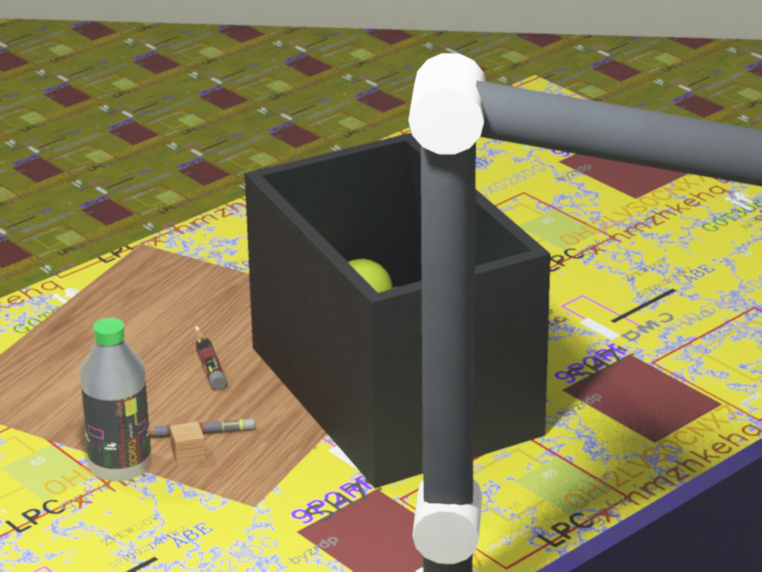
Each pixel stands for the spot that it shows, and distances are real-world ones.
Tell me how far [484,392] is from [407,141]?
0.324 metres

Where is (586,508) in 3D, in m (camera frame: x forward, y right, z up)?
(2.272, 0.205, -0.222)

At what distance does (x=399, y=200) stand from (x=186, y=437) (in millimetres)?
379

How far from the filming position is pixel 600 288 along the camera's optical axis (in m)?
2.637

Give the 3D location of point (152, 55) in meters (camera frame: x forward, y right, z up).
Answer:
(5.301, -0.532, 0.536)

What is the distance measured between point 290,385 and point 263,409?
0.146 feet

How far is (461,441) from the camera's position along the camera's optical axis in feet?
6.586

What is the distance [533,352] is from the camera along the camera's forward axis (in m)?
2.319

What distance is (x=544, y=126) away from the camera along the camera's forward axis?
6.031ft

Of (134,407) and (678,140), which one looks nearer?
(678,140)

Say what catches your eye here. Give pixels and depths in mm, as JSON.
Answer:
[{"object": "marker", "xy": [209, 361], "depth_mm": 2480}, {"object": "bottle", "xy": [115, 406], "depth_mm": 2274}]

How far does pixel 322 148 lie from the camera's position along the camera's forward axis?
4886mm

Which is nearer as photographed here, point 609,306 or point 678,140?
point 678,140

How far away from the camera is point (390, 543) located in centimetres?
222.7

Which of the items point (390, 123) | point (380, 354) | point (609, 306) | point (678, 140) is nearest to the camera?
point (678, 140)

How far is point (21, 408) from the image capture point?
7.994ft

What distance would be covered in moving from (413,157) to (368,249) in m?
0.122

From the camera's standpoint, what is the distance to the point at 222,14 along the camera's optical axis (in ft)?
17.819
